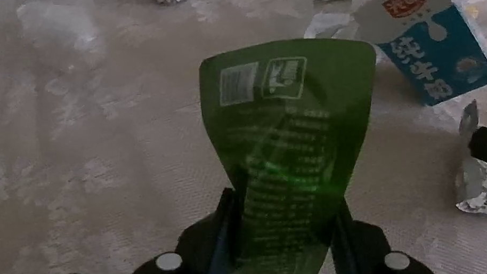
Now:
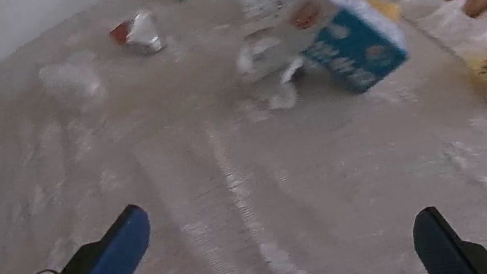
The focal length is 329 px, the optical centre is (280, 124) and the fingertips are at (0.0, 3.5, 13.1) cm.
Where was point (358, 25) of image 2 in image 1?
[462, 30]
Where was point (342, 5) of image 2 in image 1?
[452, 1]
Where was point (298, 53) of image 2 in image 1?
[377, 44]
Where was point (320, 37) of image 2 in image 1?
[411, 32]
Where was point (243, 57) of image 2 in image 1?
[309, 34]
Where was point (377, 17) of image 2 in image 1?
[473, 24]
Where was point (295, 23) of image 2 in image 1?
[386, 8]
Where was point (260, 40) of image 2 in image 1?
[317, 14]
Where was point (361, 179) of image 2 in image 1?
[428, 217]
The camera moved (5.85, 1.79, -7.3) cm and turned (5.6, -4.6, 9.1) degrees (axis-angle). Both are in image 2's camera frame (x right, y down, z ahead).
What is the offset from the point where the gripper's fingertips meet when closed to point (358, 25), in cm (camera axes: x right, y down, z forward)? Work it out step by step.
In image 1: (462, 30)
Lens distortion: too large to triangulate
Depth by eye ≈ 25.2 cm
Right of the camera ≈ 6.3 cm
Down from the camera ≈ -8.0 cm
Offset = (right, down, depth) − fingertips = (6.3, -8.0, 25.2) − (0.0, 3.5, 13.1) = (6.3, -11.5, 12.1) cm
Would closing now pinch that exact spot? no
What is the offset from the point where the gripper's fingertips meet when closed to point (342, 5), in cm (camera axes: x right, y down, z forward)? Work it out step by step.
In image 1: (452, 1)
Lens distortion: too large to triangulate
Depth by eye ≈ 24.1 cm
Right of the camera ≈ 4.8 cm
Down from the camera ≈ -9.3 cm
Offset = (right, down, depth) − fingertips = (4.8, -9.3, 24.1) − (0.0, 3.5, 13.1) = (4.8, -12.8, 11.0) cm
Would closing now pinch that exact spot? no
